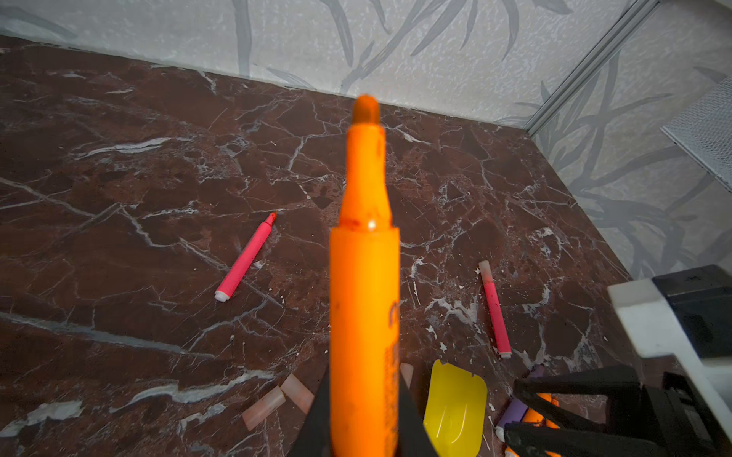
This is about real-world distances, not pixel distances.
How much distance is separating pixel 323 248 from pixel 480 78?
0.588 m

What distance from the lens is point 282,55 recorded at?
502 mm

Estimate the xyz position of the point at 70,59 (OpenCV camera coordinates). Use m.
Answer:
(-0.435, -0.232, 0.380)

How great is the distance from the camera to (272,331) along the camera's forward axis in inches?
10.97

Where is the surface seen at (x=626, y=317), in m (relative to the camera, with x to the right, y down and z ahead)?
(0.136, 0.044, 0.134)

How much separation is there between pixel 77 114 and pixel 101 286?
0.245 metres

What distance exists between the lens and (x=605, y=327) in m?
0.444

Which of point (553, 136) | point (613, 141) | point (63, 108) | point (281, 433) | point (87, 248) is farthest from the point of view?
point (553, 136)

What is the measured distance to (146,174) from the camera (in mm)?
326

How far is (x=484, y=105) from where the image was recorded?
711 mm

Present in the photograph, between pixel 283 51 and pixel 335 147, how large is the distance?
21.5 cm

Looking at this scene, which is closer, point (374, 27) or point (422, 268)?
point (422, 268)

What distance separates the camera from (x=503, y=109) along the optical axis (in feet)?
2.428

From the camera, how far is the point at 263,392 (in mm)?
249

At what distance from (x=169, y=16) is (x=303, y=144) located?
28.8 cm

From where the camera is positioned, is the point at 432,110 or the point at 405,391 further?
the point at 432,110

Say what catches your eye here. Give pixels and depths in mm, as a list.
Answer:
- orange pen (364, 277): 49 mm

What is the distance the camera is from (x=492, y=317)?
1.215 ft
